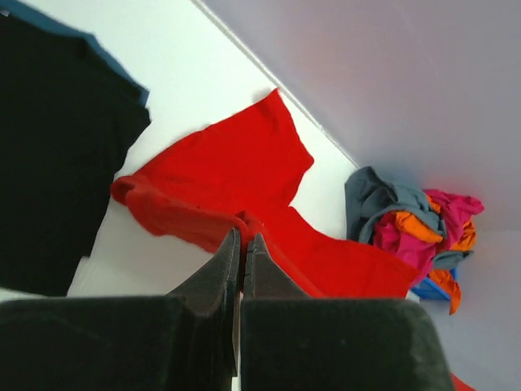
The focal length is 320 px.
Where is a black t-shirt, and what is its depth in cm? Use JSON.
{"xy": [73, 117], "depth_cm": 31.4}
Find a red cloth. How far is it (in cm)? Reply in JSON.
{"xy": [234, 174], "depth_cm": 46.7}
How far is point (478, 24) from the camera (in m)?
0.428
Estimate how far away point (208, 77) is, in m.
0.493
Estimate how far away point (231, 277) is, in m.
0.092
